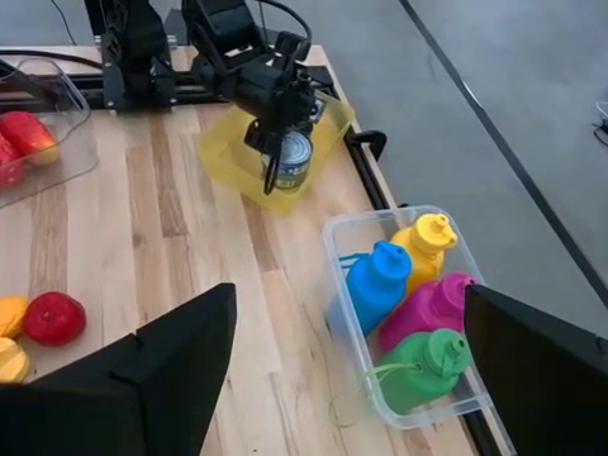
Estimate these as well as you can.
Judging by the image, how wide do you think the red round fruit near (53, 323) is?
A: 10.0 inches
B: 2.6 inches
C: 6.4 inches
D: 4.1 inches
B
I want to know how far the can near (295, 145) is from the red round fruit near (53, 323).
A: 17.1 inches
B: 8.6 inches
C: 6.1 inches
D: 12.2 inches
A
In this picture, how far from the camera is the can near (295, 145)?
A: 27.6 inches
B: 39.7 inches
A
